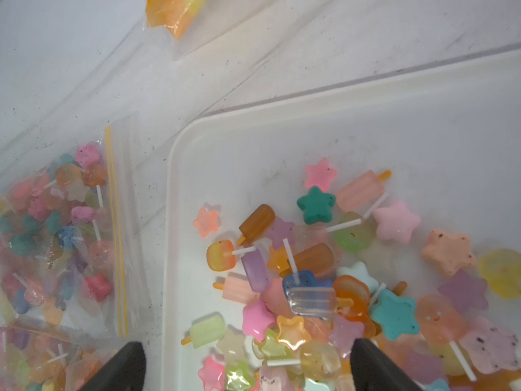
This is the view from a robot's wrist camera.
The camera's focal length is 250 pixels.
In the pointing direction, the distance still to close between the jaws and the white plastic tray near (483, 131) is 8.4 centimetres.
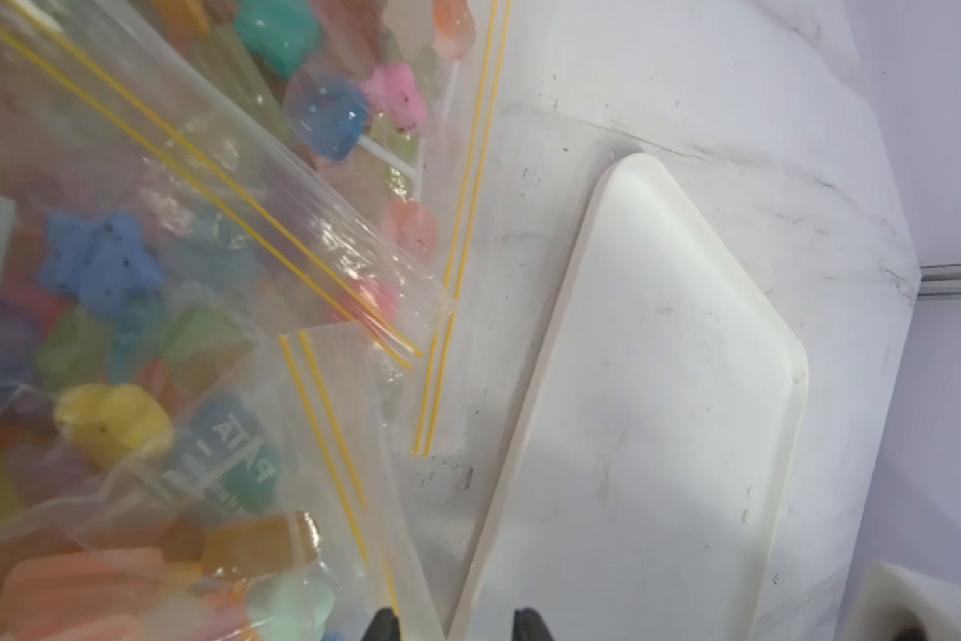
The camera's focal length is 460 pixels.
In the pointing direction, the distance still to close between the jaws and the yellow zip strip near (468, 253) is 11.5 centimetres.
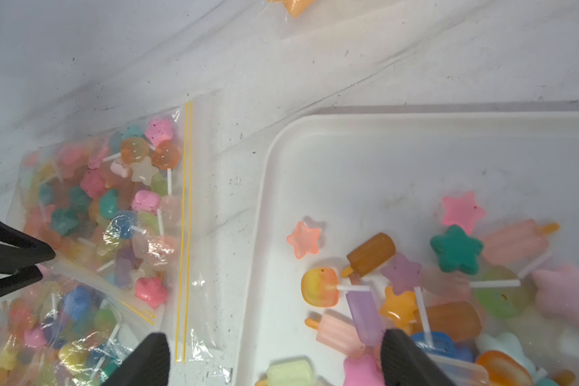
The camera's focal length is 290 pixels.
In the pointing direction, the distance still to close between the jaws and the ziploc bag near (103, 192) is 15.0 centimetres.
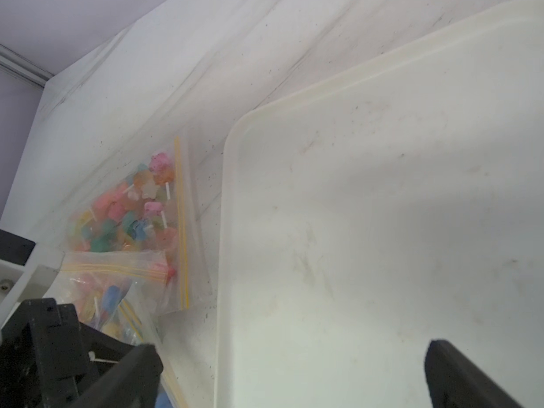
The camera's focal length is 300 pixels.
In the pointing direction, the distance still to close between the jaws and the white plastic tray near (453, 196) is 10.5 centimetres.
